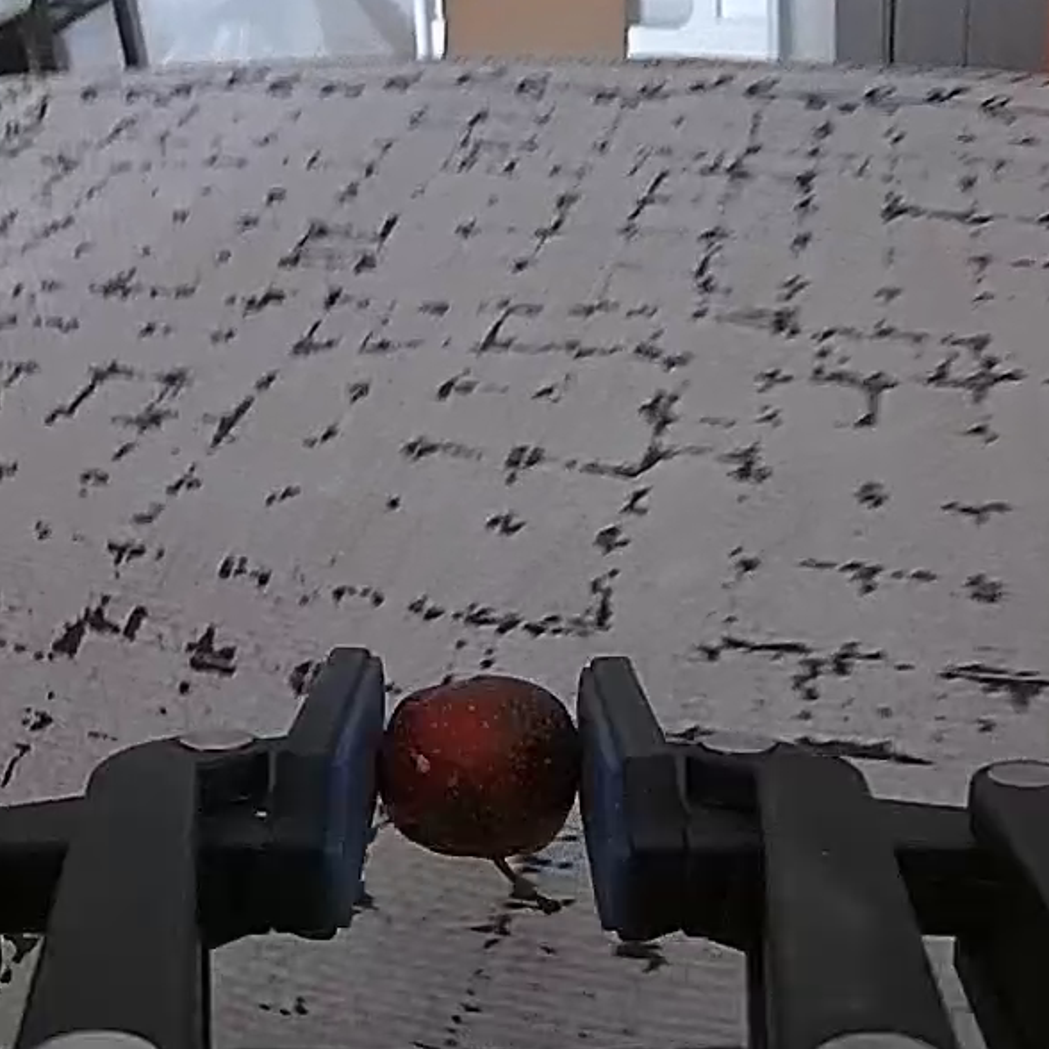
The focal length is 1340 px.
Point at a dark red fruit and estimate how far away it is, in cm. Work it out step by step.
Location: (475, 751)
Edge pixels: (479, 678), (479, 859)
Apparent size = 859 - 678 = 181 px
Physical size ≈ 1.7 cm
Depth = focal length * physical size / apparent size = 1340 * 1.7 / 181 = 12.6 cm
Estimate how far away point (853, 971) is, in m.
0.07
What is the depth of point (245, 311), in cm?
33.0
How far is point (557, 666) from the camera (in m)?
0.22
